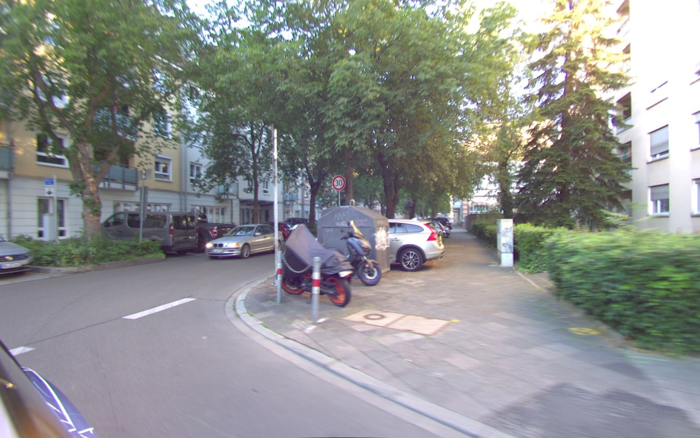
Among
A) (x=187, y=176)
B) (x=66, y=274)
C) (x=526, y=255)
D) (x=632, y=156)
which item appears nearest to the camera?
(x=526, y=255)

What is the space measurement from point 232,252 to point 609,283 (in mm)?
13537

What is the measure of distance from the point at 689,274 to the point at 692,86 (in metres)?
2.14

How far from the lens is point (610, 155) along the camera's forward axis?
1884 cm

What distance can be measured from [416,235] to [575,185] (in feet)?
40.6

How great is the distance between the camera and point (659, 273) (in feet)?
12.8

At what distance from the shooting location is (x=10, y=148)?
591 inches

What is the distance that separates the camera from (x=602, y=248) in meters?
4.52

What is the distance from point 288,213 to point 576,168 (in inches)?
1194

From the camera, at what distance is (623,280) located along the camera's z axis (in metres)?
4.10

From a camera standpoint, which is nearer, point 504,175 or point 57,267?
point 57,267

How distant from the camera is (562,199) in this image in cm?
2000

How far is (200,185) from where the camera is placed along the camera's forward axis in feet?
91.8

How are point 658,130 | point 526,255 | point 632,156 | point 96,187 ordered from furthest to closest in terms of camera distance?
1. point 632,156
2. point 658,130
3. point 96,187
4. point 526,255

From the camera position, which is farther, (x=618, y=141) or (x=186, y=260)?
(x=618, y=141)

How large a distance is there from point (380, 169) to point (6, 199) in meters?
21.8

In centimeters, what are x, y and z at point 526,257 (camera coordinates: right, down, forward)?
(511, 110, 1021)

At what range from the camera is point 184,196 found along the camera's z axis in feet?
84.9

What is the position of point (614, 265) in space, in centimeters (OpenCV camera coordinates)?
(313, 54, 422)

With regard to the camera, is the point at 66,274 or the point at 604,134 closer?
the point at 66,274

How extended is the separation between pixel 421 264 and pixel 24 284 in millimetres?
10539

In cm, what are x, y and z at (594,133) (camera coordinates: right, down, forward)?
(1216, -401, 1774)

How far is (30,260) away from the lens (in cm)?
1102
